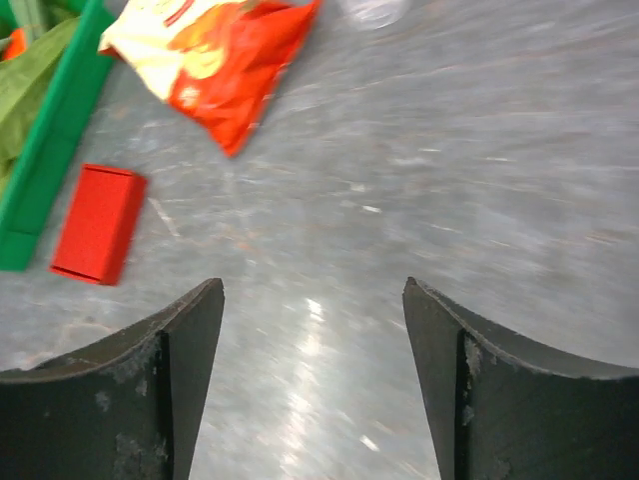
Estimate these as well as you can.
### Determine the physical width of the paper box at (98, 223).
about 8.5 cm

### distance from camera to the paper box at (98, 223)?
about 43.3 cm

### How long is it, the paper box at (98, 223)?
about 12.9 cm

